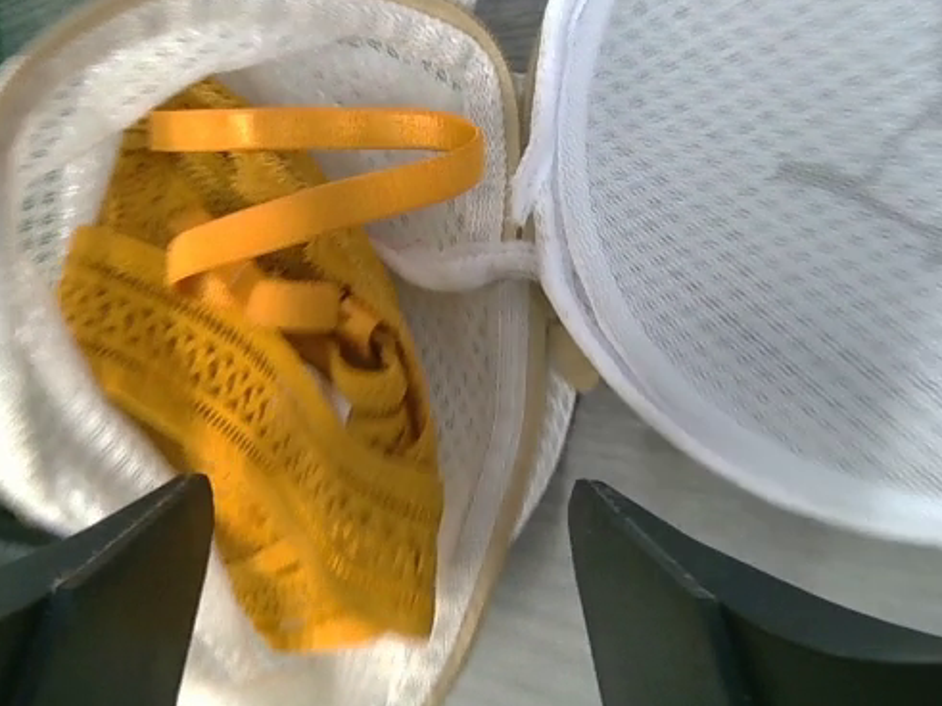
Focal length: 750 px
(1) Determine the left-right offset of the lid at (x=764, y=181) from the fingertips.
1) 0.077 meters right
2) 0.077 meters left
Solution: 1
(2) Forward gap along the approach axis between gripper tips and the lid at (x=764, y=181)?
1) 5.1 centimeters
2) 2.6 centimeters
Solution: 1
